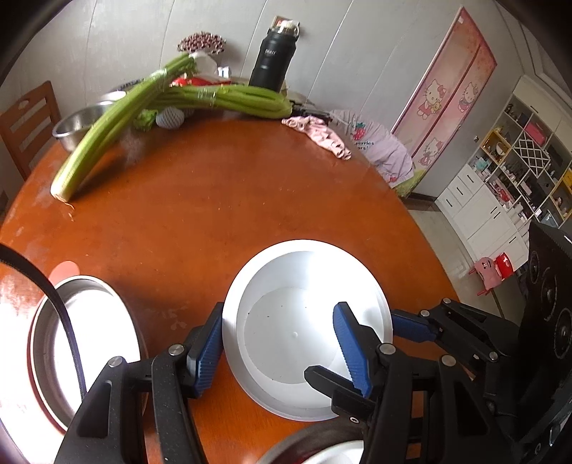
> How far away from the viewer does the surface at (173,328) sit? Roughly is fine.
18 cm
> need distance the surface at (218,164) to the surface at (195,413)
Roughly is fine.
35 cm
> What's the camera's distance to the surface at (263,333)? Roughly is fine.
13 cm
